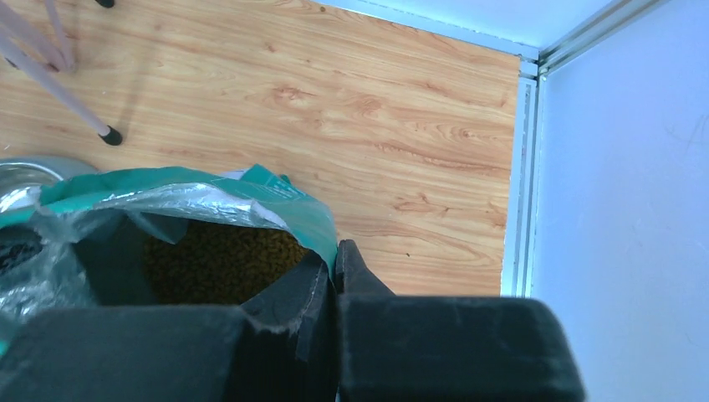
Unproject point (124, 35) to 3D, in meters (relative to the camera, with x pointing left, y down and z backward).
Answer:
(0.301, -0.217, -0.474)

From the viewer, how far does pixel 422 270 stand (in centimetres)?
52.0

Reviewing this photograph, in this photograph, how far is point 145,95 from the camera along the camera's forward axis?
471mm

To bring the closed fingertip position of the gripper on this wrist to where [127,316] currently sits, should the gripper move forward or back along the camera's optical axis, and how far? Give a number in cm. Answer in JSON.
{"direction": "back", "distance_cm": 11.6}

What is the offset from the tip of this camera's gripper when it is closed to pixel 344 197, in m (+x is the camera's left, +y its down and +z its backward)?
(0.004, -0.020, -0.360)

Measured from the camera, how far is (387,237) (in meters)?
0.516

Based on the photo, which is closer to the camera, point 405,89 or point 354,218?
point 354,218

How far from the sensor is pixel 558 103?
0.606m

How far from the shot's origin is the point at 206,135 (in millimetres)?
481

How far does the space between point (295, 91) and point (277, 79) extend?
0.030 metres

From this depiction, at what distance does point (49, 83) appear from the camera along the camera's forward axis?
34.3cm

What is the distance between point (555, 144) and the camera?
601mm

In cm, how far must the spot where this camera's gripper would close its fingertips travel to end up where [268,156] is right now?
36.9

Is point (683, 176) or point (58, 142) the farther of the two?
point (58, 142)

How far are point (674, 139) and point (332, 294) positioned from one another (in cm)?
50.5

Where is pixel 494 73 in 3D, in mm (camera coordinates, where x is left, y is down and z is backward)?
(-234, -204, -582)

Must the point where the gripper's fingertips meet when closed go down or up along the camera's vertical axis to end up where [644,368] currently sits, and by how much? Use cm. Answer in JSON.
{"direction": "down", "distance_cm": 17.7}

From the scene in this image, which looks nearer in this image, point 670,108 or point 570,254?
point 670,108

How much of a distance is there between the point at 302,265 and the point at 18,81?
0.545m

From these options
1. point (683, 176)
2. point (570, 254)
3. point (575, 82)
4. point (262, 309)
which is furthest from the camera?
point (575, 82)

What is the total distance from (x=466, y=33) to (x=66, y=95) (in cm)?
55.3

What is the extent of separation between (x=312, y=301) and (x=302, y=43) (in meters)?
0.510

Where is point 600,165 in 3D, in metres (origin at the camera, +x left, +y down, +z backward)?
(-0.356, -0.048, -0.507)

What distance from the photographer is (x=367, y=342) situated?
0.104ft

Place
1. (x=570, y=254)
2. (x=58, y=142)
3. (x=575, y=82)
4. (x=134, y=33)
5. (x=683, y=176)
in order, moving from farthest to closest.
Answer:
1. (x=575, y=82)
2. (x=570, y=254)
3. (x=134, y=33)
4. (x=58, y=142)
5. (x=683, y=176)

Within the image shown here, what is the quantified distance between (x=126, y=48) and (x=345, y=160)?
1.075 feet

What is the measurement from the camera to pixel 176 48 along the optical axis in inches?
19.11
